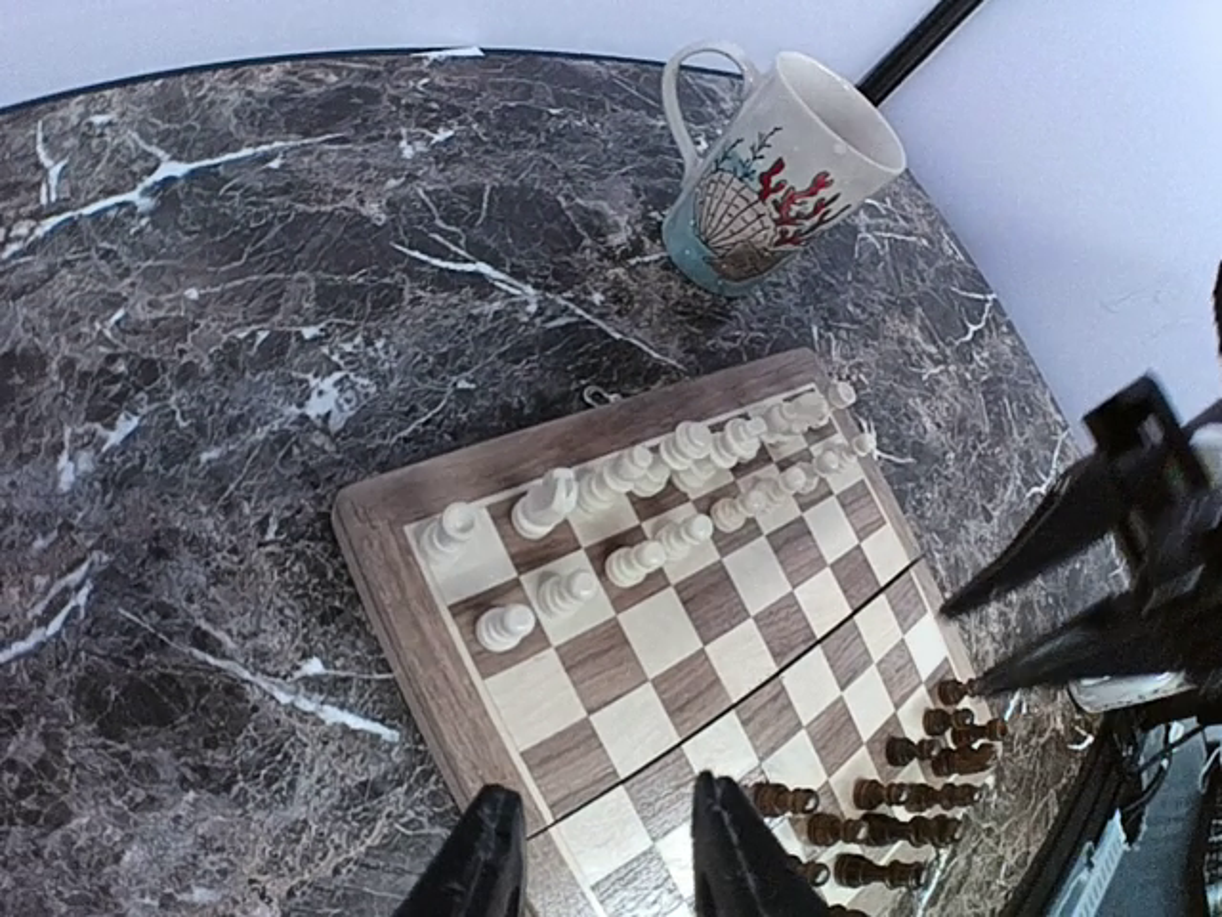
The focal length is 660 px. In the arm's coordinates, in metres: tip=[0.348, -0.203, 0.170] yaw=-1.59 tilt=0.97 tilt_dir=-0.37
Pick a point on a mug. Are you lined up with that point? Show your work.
Mug: at (804, 151)
Where the gripper would land, going straight down: (415, 780)
Offset right in the picture ≈ 0.130 m
Offset up in the picture ≈ 0.275 m
Picture right, in the arm's axes = (cos(yaw), sin(yaw)) = (cos(-1.59), sin(-1.59)) = (-0.019, -1.000)
Picture up, in the arm's axes = (-sin(yaw), cos(yaw)) = (1.000, -0.019)
Move = offset right × picture right + offset up × picture up = 0.130 × (-0.019, -1.000) + 0.275 × (1.000, -0.019) = (0.273, -0.135) m
Target = tip + move = (0.348, -0.203) + (0.273, -0.135) = (0.621, -0.338) m
Distance to move = √(0.273² + (-0.135)²) = 0.305 m
Lined up (within 0.02 m)? 0.305 ≥ 0.02, so no
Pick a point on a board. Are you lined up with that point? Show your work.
Board: at (608, 696)
Where the gripper would land, going straight down: (415, 780)
Offset right in the picture ≈ 0.067 m
Offset up in the picture ≈ 0.034 m
Picture right, in the arm's axes = (cos(yaw), sin(yaw)) = (cos(-1.59), sin(-1.59)) = (-0.019, -1.000)
Picture up, in the arm's axes = (-sin(yaw), cos(yaw)) = (1.000, -0.019)
Move = offset right × picture right + offset up × picture up = 0.067 × (-0.019, -1.000) + 0.034 × (1.000, -0.019) = (0.033, -0.068) m
Target = tip + move = (0.348, -0.203) + (0.033, -0.068) = (0.381, -0.271) m
Distance to move = √(0.033² + (-0.068)²) = 0.076 m
Lined up (within 0.02 m)? 0.076 ≥ 0.02, so no
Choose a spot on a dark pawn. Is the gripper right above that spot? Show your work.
Dark pawn: at (940, 721)
Where the gripper would land, going straight down: (415, 780)
Offset right in the picture ≈ 0.260 m
Offset up in the picture ≈ 0.016 m
Picture right, in the arm's axes = (cos(yaw), sin(yaw)) = (cos(-1.59), sin(-1.59)) = (-0.019, -1.000)
Picture up, in the arm's axes = (-sin(yaw), cos(yaw)) = (1.000, -0.019)
Move = offset right × picture right + offset up × picture up = 0.260 × (-0.019, -1.000) + 0.016 × (1.000, -0.019) = (0.011, -0.260) m
Target = tip + move = (0.348, -0.203) + (0.011, -0.260) = (0.359, -0.463) m
Distance to move = √(0.011² + (-0.260)²) = 0.260 m
Lined up (within 0.02 m)? 0.260 ≥ 0.02, so no
